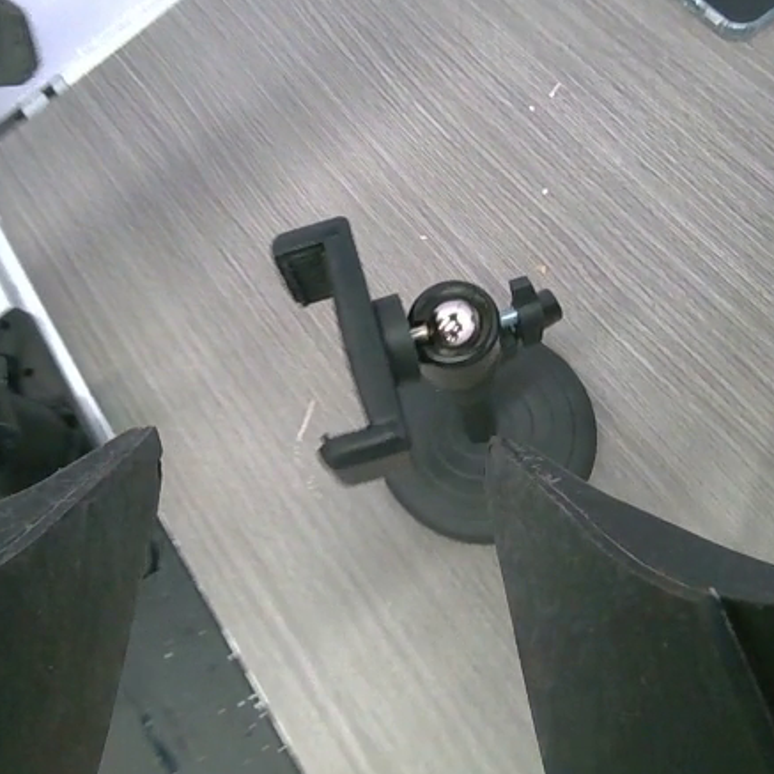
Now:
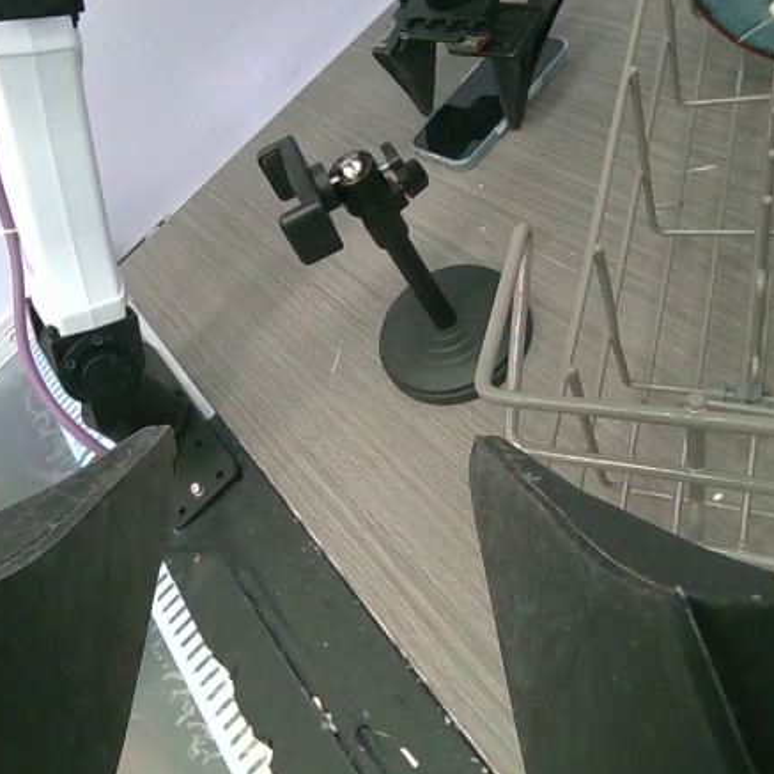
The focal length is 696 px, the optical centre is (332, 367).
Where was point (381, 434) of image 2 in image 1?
[363, 560]
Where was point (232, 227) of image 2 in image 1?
[162, 144]
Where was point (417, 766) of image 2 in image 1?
out of view
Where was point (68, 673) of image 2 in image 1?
on the gripper
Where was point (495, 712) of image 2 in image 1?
out of view
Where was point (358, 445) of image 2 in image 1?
[328, 566]
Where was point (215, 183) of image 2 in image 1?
[138, 54]
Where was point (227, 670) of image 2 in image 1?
out of view
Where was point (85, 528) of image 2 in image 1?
on the gripper
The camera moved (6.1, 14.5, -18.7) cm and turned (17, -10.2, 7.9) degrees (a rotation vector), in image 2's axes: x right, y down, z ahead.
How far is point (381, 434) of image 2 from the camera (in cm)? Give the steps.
Match in image 1: (363, 560)
Lens distortion: small
With the camera's turn undone = (363, 560) rotated by (-17, 10.2, -7.9) degrees = (551, 804)
Parallax in y = 804 - 434 = 370 px
Pixels from centre = 804 - 367 = 437 px
Depth = (focal length · move down - pixels from centre · move ahead) / parallax = (696 · 14.5 - 437 · (-18.7)) / 370 = (10092 - (-8171.9)) / 370 = 18263.9 / 370 = 49.4 cm
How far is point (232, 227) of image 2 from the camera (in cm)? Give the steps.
Match in image 1: (162, 144)
Lens distortion: small
With the camera's turn undone = (162, 144) rotated by (-17, 10.2, -7.9) degrees = (281, 376)
Parallax in y = 376 - 227 = 149 px
Pixels from centre = 376 - 367 = 9 px
Depth = (focal length · move down - pixels from centre · move ahead) / parallax = (696 · 14.5 - 9 · (-18.7)) / 149 = (10092 - (-168.3)) / 149 = 10260.3 / 149 = 68.9 cm
